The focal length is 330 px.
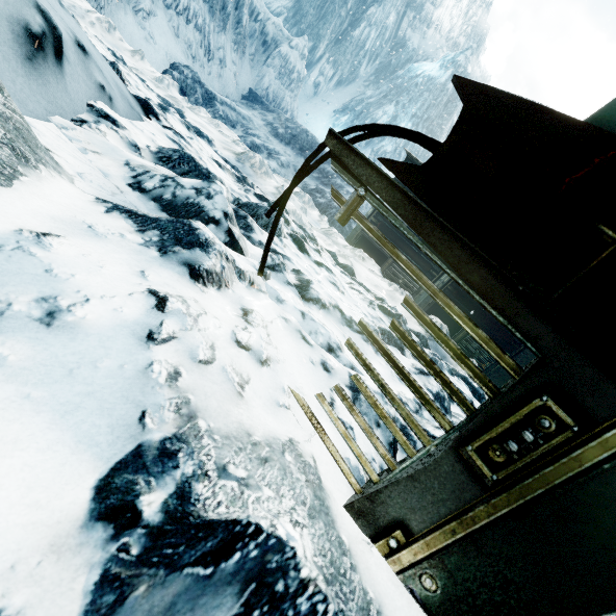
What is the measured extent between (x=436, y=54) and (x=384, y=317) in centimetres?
4987

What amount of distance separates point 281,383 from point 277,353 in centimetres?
16

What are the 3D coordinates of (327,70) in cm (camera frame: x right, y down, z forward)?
(214, -2613, 3724)

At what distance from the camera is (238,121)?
18.0m

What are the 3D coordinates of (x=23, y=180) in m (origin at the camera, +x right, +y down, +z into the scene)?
(-0.86, -0.38, 1.01)

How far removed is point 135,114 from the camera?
10.6ft

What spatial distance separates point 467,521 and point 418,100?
4161 centimetres

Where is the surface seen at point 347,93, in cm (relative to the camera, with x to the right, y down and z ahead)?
(437, -2393, 3771)

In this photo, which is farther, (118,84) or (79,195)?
(118,84)

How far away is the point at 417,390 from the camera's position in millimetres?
881

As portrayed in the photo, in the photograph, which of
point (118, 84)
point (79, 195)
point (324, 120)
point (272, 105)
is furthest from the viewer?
point (324, 120)

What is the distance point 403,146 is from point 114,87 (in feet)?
122

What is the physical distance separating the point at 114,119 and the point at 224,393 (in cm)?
252

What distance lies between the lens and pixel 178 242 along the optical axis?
50.6 inches

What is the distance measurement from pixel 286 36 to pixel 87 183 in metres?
32.2

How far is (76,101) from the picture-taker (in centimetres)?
215

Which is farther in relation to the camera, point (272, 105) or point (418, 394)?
point (272, 105)

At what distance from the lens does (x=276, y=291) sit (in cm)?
185

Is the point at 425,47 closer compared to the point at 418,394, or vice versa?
the point at 418,394

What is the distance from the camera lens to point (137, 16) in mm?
15521

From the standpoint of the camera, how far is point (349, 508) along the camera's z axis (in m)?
0.90

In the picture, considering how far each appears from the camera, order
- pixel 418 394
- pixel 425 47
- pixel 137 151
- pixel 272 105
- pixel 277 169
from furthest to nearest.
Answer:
1. pixel 425 47
2. pixel 272 105
3. pixel 277 169
4. pixel 137 151
5. pixel 418 394

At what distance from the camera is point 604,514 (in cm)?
60
